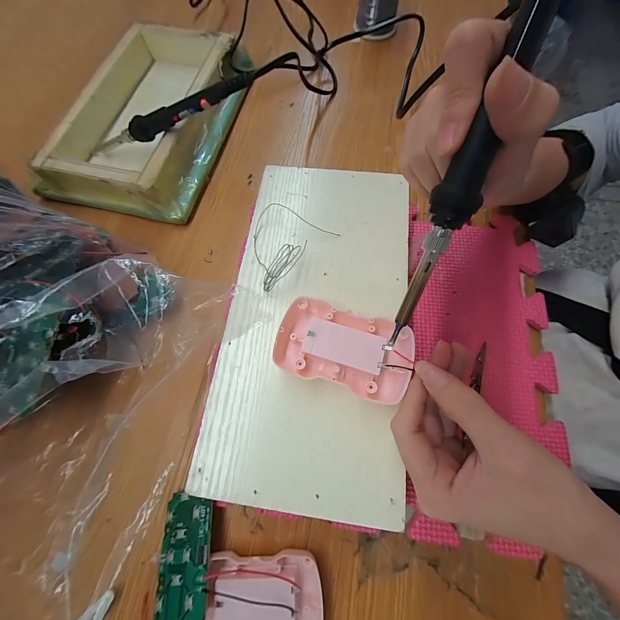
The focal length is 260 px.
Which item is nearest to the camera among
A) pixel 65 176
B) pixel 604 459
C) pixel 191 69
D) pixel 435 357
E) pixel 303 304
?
pixel 435 357

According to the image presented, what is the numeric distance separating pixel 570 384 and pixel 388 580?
0.722ft

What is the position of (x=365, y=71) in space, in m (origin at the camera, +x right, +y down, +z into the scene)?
(0.076, -0.325, 0.360)

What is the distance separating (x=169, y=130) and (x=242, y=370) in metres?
0.268

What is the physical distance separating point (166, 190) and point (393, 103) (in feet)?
0.989

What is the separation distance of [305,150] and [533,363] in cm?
32.6

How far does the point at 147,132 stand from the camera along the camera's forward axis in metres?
0.276

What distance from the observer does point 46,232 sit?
0.684 feet

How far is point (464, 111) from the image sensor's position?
0.379 feet

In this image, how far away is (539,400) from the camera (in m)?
0.224

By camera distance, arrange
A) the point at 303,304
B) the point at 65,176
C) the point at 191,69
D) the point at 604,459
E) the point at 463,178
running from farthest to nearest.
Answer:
1. the point at 191,69
2. the point at 65,176
3. the point at 604,459
4. the point at 303,304
5. the point at 463,178

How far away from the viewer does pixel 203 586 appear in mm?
172

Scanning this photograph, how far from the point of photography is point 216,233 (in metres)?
0.284

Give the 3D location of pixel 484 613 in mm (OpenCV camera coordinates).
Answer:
(120, 208, 181)

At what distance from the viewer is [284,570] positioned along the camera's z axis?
7.26 inches

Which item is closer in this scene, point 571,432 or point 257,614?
point 257,614

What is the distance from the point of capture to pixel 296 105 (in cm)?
34.6

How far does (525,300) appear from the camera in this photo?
9.59 inches

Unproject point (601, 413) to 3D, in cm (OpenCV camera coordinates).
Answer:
(24.0, 8.5, 21.8)

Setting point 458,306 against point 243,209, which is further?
point 243,209

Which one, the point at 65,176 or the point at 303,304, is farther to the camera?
the point at 65,176

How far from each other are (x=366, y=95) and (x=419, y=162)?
29.0cm

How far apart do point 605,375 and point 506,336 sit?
8.3 centimetres
